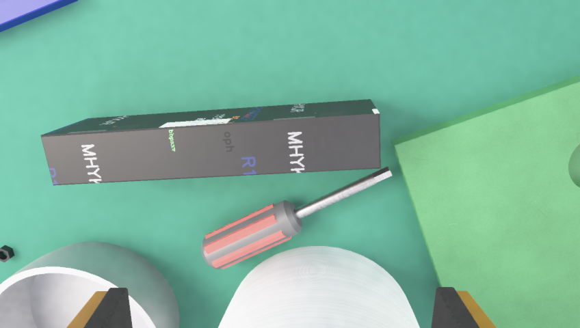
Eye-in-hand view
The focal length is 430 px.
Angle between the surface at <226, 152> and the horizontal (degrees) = 0
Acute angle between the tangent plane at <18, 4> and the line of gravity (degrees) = 90
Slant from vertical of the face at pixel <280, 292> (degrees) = 2
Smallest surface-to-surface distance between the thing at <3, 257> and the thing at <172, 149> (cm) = 9.6
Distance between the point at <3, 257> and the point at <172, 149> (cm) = 17.7
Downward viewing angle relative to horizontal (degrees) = 72
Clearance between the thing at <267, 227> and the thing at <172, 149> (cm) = 1.2
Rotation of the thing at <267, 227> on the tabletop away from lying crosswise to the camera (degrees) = 28
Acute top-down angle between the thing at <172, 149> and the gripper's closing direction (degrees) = 5
